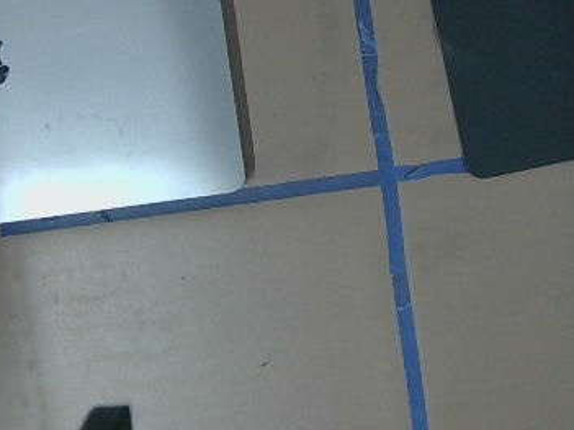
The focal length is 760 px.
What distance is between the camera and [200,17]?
461 mm

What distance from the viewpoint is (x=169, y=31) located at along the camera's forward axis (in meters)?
0.464

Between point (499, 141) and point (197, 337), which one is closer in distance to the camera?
point (499, 141)

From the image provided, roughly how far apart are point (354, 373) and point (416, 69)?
19.8 centimetres

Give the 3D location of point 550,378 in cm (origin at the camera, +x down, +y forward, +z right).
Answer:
(10.4, 49.0, 16.8)

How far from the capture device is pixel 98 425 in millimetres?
140

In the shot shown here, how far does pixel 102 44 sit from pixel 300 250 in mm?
180

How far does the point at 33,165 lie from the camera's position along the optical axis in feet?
1.585

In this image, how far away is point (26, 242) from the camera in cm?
49.6

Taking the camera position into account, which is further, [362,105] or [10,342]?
[10,342]

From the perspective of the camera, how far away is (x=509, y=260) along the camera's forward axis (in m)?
0.479

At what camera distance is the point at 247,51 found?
1.532 feet

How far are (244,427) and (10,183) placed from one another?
0.712 ft

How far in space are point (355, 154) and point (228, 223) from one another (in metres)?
0.092

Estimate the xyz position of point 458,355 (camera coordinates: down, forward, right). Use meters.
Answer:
(0.089, 0.491, 0.110)

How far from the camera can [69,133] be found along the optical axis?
478 millimetres

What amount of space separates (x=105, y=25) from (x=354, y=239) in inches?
8.11

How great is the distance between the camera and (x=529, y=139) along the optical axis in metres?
0.465

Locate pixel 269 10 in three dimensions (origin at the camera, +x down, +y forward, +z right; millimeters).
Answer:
(-127, 462, -11)

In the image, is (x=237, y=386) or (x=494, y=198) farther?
(x=237, y=386)

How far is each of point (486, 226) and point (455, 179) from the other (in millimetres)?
36
